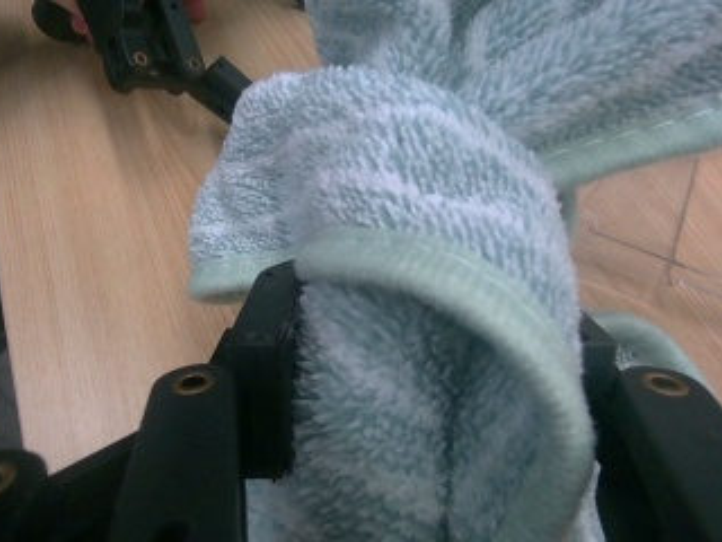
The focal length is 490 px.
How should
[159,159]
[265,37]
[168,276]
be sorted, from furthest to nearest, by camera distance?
[265,37], [159,159], [168,276]

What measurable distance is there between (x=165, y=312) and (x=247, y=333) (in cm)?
13.6

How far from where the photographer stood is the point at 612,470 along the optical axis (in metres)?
0.07

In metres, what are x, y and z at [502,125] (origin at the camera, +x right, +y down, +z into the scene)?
(0.023, -0.024, 0.080)

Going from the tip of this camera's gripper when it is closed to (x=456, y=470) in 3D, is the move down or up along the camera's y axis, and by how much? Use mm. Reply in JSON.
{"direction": "down", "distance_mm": 25}

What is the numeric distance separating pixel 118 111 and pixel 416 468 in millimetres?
244

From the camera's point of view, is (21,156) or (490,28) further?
(21,156)

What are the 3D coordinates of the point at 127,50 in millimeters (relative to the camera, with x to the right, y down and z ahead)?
(-87, -82, 179)

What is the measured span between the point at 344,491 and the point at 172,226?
169mm

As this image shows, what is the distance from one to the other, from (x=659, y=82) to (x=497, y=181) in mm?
28

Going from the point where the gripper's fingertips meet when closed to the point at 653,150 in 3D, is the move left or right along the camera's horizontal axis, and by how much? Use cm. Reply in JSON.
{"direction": "right", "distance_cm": 4.0}

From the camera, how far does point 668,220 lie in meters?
0.21

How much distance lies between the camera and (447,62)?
8.5 cm

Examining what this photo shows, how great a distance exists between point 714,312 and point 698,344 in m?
0.02

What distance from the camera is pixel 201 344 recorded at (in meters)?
0.19

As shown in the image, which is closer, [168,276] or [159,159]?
[168,276]

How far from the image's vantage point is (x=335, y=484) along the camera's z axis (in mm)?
77

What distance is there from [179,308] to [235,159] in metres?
0.11

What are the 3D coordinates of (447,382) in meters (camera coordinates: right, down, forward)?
(0.014, 0.018, 0.077)

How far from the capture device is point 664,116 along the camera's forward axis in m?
0.08

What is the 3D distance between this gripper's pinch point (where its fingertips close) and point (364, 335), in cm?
3.5

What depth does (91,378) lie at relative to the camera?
7.31 inches

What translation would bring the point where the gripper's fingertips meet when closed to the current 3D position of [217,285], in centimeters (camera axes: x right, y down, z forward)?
(-4.1, -0.3, 0.4)

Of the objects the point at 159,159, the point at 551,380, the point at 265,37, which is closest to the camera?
the point at 551,380

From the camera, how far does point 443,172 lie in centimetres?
7.5

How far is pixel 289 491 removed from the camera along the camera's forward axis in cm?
7.9

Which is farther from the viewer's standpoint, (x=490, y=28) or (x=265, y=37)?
(x=265, y=37)
